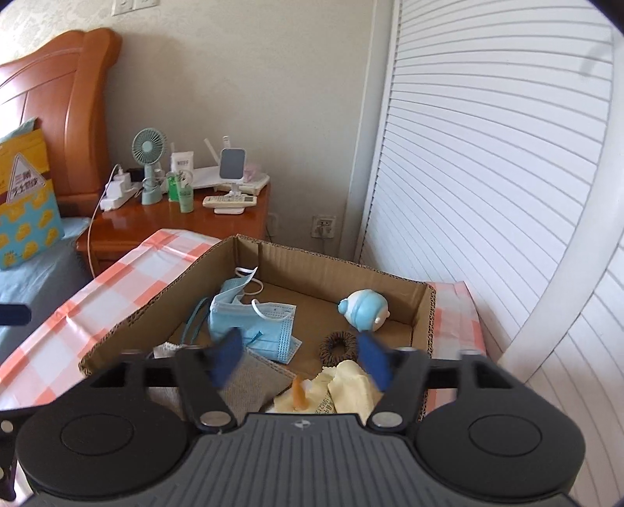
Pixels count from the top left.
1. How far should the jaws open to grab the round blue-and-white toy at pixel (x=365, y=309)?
4.7 centimetres
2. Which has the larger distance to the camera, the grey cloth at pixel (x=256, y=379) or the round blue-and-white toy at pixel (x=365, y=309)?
The round blue-and-white toy
